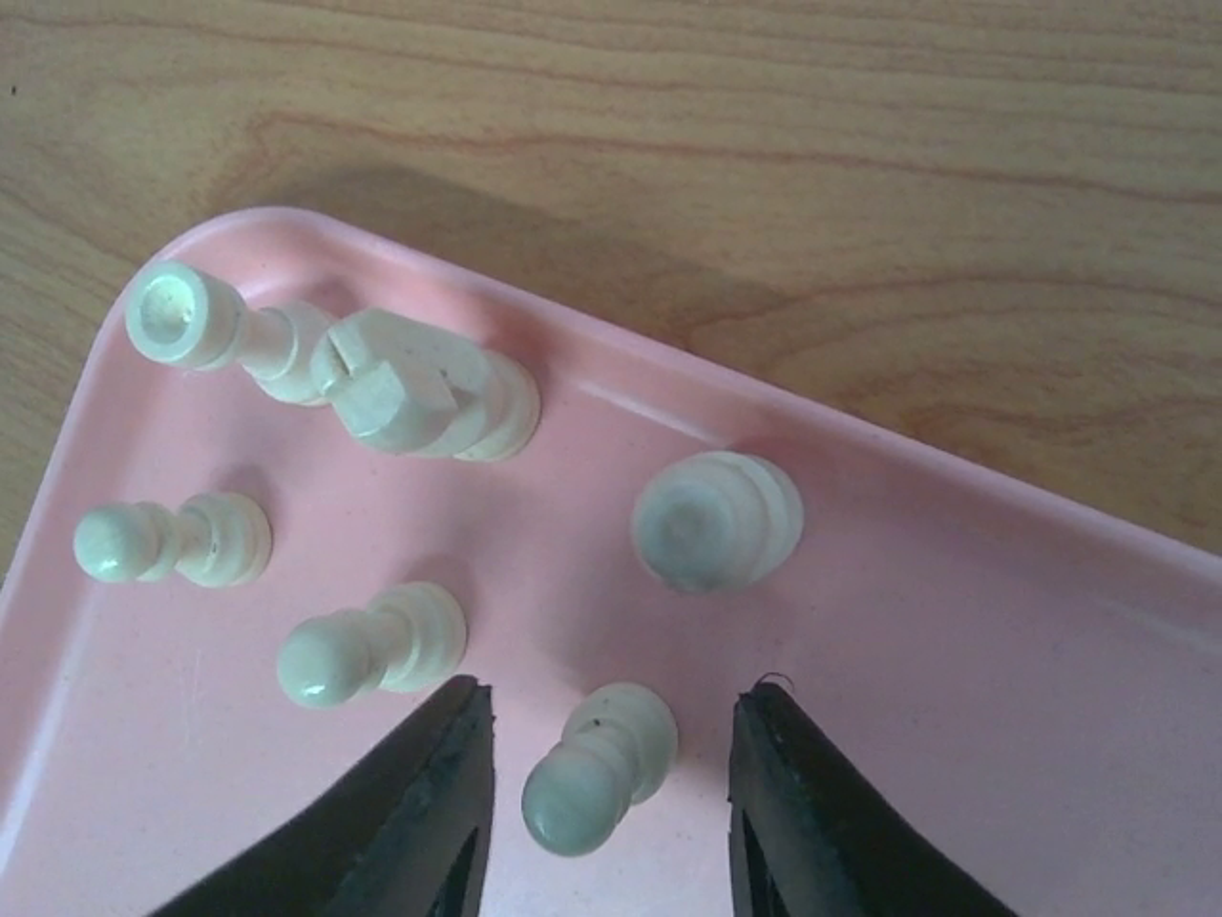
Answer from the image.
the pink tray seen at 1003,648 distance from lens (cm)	9.4
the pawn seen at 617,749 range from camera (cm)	9.1
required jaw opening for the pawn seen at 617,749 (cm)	1.2
